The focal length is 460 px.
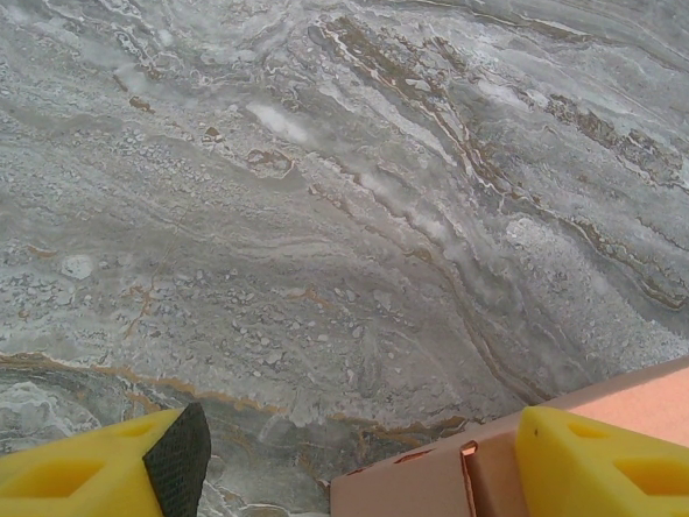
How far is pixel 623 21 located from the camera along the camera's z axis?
394 mm

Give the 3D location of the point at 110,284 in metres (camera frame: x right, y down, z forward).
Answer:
(-0.090, 0.010, 0.176)

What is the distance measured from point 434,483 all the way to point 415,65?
24.8 centimetres

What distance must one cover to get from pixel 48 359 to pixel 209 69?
15.4 centimetres

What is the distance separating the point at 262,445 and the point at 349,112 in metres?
0.173

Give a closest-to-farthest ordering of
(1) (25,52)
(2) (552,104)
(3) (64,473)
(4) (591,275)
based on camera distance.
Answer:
(3) (64,473) → (1) (25,52) → (4) (591,275) → (2) (552,104)

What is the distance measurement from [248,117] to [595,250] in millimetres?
212

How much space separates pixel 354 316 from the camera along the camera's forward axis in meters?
0.204

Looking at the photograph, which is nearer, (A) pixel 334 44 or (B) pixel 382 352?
(B) pixel 382 352

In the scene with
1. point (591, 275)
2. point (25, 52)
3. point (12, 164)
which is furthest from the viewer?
point (591, 275)

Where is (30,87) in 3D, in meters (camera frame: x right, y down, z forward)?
(-0.135, -0.074, 0.198)

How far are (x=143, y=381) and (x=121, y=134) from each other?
0.109m

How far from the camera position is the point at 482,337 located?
0.221 meters

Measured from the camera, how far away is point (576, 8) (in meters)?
0.377

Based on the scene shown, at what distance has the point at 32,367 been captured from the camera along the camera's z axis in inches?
6.21

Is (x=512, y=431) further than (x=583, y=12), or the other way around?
(x=583, y=12)

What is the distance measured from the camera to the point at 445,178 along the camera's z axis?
25.4cm

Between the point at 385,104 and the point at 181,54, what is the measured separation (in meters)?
0.111

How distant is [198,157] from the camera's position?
0.210 metres

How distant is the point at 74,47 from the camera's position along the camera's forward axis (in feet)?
0.697

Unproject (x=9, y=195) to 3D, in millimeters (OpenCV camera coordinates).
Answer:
(-130, -25, 178)

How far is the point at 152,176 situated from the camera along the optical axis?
200mm

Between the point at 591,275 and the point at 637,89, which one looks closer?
the point at 591,275
